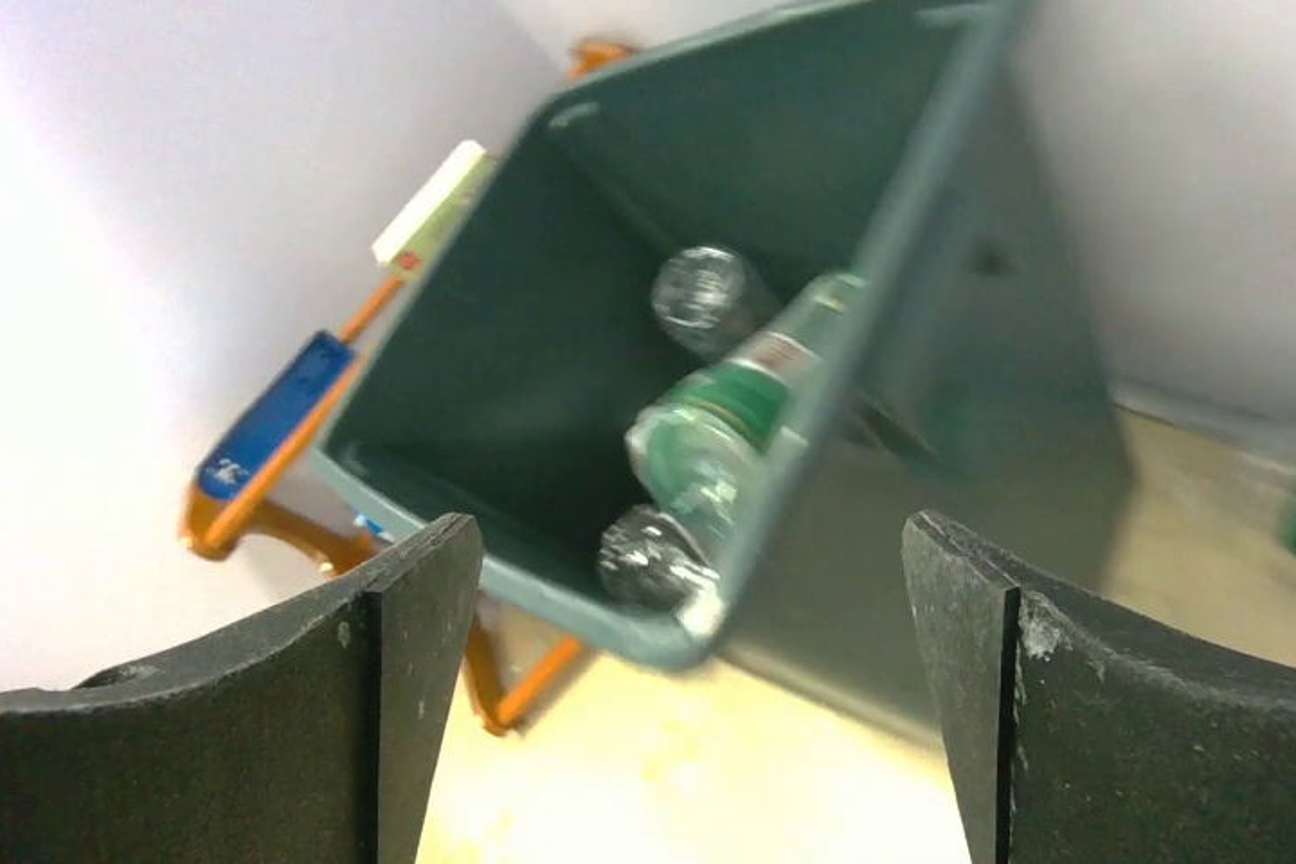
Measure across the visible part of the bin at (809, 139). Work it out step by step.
Actual size ≈ 36.4 cm
Edge pixels: (329, 481), (1083, 309)
Size in the image = √((1083 - 329)² + (481 - 309)²) = 773 px
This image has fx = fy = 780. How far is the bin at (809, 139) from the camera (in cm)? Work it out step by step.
Distance from the camera = focal length × actual size / size in the image = 780 × 36.4 / 773 = 36.7 cm
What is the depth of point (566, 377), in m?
0.499
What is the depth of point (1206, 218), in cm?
34.7
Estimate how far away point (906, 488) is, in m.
0.254
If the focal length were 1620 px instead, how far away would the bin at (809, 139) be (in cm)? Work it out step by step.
Distance from the camera = focal length × actual size / size in the image = 1620 × 36.4 / 773 = 76.3 cm
